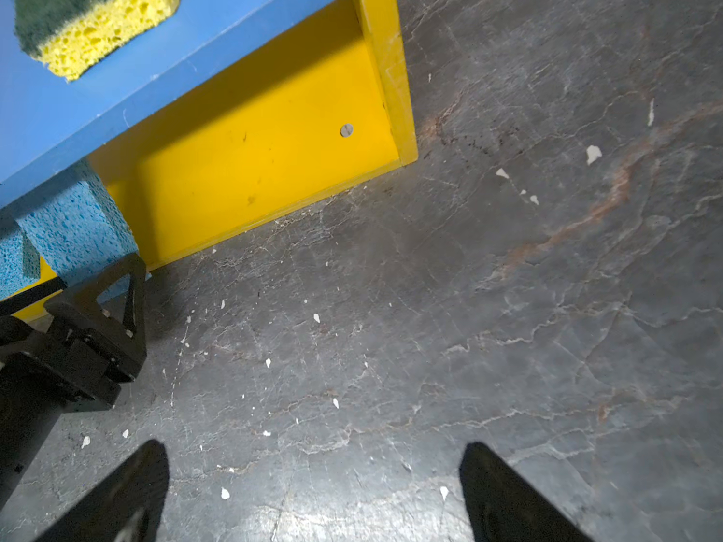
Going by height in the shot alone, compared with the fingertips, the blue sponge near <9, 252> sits higher.
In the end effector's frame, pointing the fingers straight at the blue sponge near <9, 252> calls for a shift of 336 millimetres left and 52 millimetres down.
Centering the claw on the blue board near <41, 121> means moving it 132 millimetres left and 78 millimetres up.
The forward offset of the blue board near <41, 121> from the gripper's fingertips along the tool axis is 103 millimetres.
